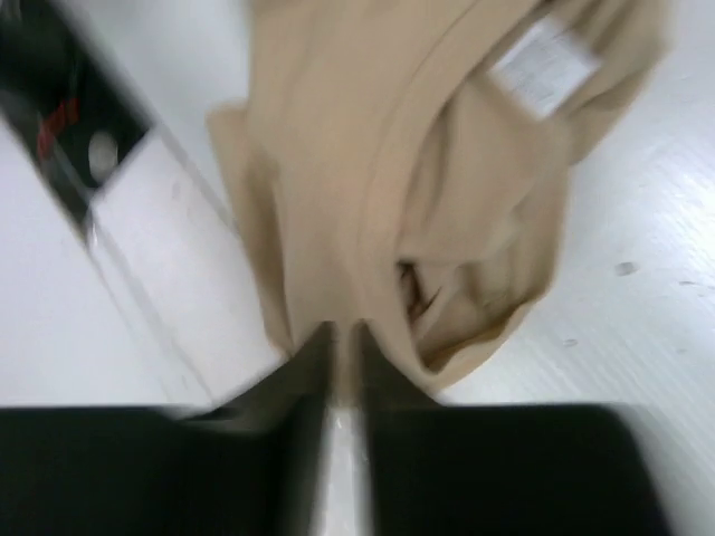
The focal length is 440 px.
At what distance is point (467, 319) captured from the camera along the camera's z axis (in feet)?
0.710

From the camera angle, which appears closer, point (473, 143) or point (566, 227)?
point (473, 143)

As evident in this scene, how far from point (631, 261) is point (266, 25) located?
0.697 feet

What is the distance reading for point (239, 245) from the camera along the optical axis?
0.301 meters

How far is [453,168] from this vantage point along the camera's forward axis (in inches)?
6.80

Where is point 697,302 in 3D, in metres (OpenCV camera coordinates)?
(0.164, 0.015, 0.211)

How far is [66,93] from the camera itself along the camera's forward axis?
1.132 feet

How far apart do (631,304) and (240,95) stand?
0.272m

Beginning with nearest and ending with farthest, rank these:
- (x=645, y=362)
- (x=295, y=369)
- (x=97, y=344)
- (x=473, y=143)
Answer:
(x=295, y=369) < (x=473, y=143) < (x=645, y=362) < (x=97, y=344)

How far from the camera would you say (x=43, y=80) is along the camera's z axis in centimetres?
32.5

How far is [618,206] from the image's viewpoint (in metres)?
0.223

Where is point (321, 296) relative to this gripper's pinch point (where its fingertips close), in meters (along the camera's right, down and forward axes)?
(-0.012, -0.008, 0.048)

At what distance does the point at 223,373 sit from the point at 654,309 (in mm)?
260

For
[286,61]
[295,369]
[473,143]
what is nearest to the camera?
[295,369]

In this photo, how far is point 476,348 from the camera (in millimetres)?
213

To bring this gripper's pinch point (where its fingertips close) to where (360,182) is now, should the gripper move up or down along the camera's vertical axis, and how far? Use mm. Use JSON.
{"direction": "up", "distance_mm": 55}

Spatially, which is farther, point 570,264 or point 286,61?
point 570,264

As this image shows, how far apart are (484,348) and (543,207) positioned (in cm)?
7.2

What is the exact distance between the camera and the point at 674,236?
21.5cm

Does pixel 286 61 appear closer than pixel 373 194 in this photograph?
No

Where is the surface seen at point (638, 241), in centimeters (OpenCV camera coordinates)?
(14.0, -1.5, 22.0)

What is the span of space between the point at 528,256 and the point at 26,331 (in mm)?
408

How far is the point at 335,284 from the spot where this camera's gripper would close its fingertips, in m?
0.044

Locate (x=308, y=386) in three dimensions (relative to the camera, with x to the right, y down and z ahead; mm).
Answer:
(-10, 23, 89)

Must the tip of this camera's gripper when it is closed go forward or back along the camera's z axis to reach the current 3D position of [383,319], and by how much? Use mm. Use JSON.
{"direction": "forward", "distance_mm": 39}

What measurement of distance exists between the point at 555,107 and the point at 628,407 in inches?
6.09

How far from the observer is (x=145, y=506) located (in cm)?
2.9
